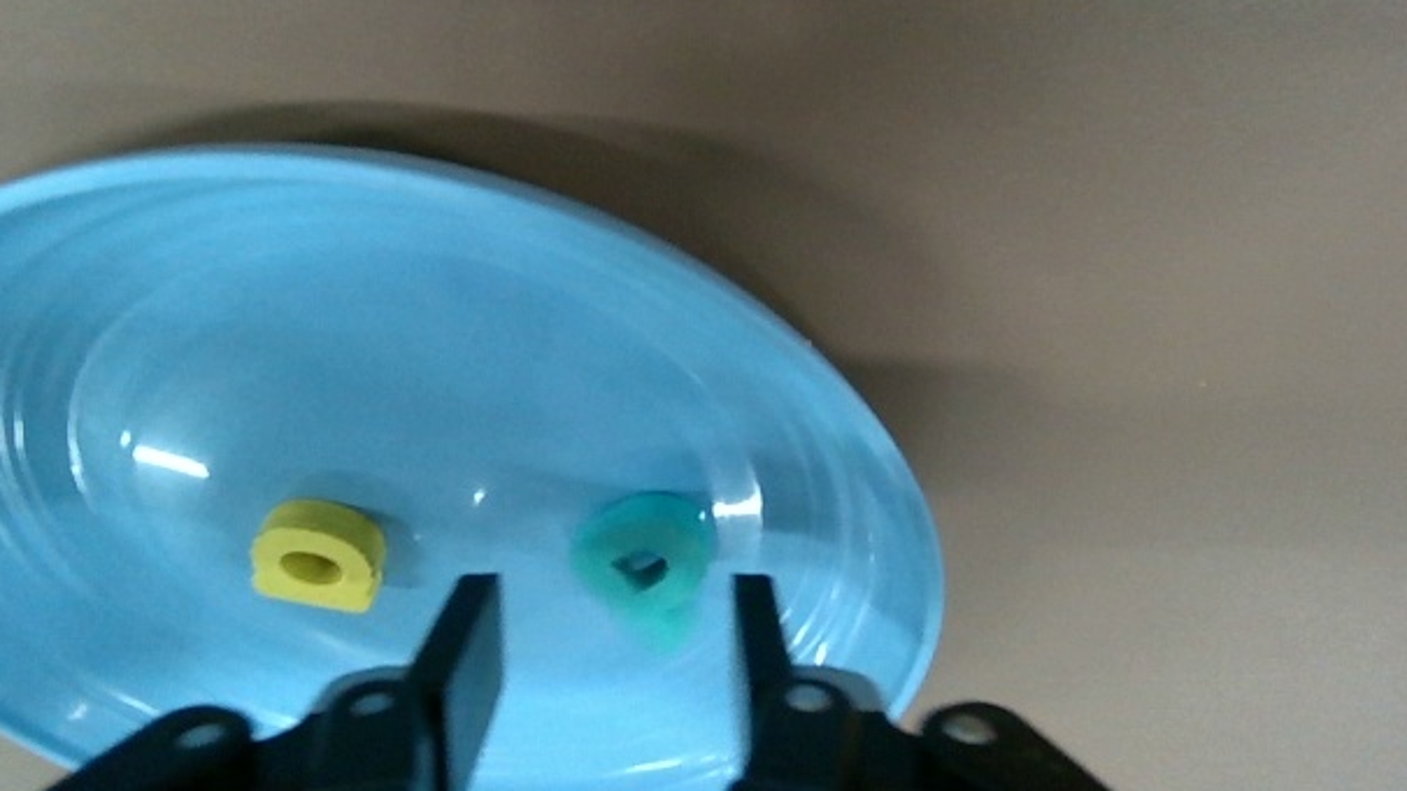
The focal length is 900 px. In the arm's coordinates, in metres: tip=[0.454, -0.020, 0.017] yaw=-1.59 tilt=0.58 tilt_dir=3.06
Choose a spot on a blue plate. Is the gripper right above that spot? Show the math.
Blue plate: at (175, 343)
Where the gripper would land: (618, 560)
Gap right in the picture ~ -0.075 m
Gap up in the picture ~ 0.048 m
Picture right, in the arm's axes = (cos(yaw), sin(yaw)) = (cos(-1.59), sin(-1.59)) = (-0.019, -1.000)
Picture up, in the arm's axes = (-sin(yaw), cos(yaw)) = (1.000, -0.019)
Move = gap right * picture right + gap up * picture up = -0.075 * (-0.019, -1.000) + 0.048 * (1.000, -0.019) = (0.049, 0.074) m
Goal = tip + move = (0.454, -0.020) + (0.049, 0.074) = (0.503, 0.054) m
Length of the move = sqrt(0.049**2 + 0.074**2) = 0.089 m
Lined up (within 0.02 m)? 0.089 >= 0.02, so no
